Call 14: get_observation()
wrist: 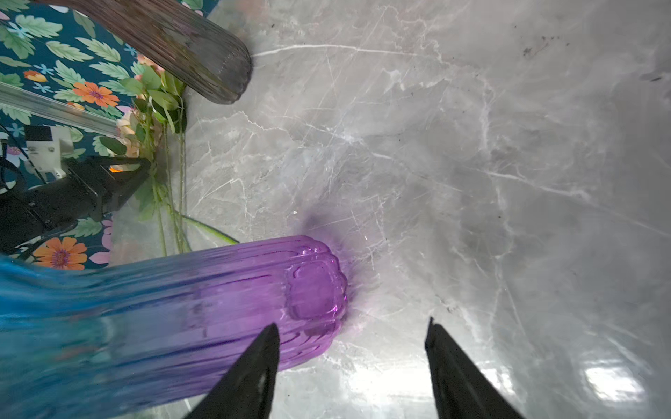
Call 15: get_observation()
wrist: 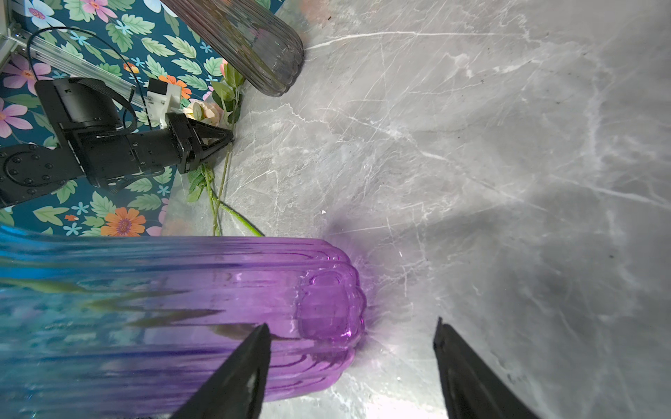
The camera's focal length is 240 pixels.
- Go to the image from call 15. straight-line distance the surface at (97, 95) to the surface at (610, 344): 0.535 meters
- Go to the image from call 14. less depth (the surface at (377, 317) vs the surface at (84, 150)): the surface at (377, 317)
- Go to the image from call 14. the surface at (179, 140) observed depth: 0.476 meters
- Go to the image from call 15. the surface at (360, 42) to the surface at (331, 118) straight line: 0.093 meters
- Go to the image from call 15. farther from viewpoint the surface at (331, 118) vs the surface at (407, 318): the surface at (331, 118)
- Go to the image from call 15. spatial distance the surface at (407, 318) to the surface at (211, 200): 0.433 meters
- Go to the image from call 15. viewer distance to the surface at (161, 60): 0.632 meters
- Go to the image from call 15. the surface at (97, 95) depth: 0.314 meters
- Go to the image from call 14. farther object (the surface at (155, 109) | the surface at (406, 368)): the surface at (155, 109)
